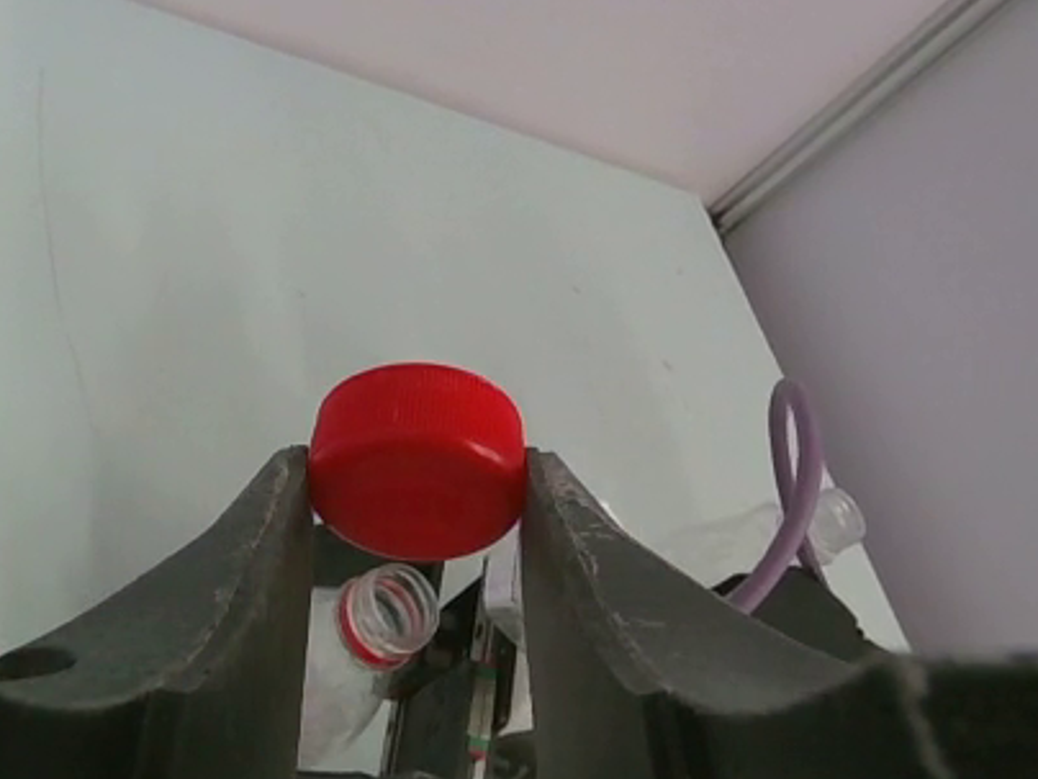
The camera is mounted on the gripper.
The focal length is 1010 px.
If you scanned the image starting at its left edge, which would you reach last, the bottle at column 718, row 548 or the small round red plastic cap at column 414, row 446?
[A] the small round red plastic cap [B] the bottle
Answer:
B
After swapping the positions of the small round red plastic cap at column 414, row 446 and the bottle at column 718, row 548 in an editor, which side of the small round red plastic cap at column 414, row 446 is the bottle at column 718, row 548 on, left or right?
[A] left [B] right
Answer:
A
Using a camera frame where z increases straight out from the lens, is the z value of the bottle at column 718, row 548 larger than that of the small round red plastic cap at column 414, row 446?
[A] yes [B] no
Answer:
A
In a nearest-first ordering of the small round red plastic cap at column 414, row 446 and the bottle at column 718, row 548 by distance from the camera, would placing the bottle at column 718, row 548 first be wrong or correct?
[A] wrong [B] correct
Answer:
A
